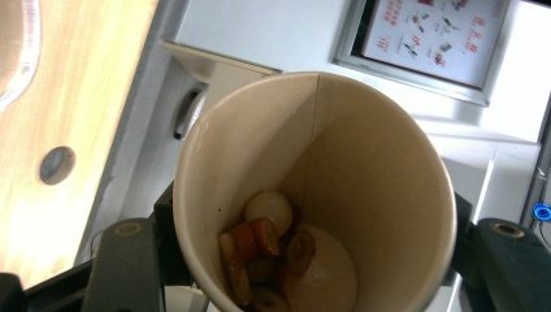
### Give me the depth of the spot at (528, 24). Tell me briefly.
Approximately 52.7 inches.

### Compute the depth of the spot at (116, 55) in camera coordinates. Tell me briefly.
About 14.9 inches from the camera.

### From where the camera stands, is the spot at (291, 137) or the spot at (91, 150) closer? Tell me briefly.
the spot at (291, 137)

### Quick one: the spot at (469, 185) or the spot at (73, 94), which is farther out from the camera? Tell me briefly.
I think the spot at (469, 185).

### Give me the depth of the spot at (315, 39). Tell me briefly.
Depth: 56.6 inches.

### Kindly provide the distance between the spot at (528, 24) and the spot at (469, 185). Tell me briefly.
About 33.0 inches.

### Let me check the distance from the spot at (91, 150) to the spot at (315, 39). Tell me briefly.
Roughly 50.6 inches.

